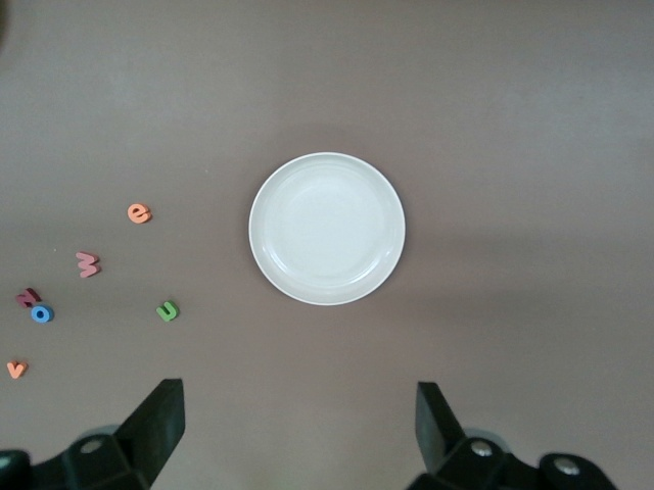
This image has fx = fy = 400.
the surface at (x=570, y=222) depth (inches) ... 20.4
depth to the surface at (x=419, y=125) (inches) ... 19.5
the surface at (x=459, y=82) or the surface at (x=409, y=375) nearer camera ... surface at (x=459, y=82)
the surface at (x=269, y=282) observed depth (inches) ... 21.5
